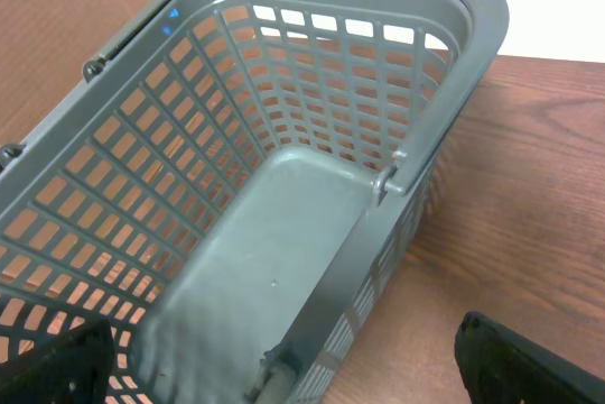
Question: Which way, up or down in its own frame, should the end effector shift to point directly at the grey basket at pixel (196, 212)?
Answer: down

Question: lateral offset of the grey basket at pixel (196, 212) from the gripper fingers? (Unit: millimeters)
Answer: left 112

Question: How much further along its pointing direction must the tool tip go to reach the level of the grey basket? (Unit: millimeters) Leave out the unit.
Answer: 345

